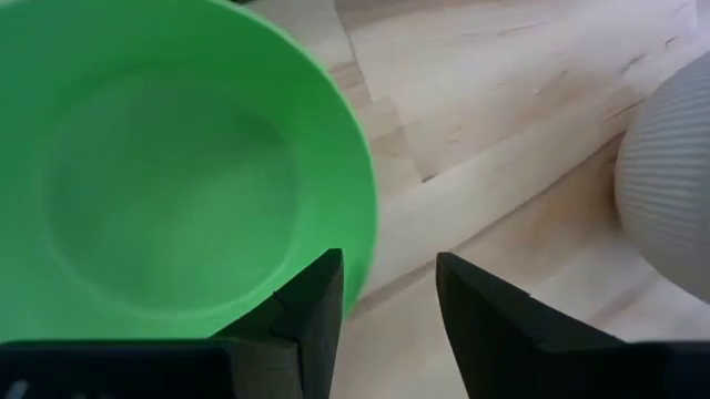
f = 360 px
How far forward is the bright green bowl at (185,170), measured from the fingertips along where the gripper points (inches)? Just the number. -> 1.4
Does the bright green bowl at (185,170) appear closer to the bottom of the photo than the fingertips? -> no
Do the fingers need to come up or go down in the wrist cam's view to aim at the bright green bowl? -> up
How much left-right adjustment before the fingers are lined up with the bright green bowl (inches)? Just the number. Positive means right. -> -3.0
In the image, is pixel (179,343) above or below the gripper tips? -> below
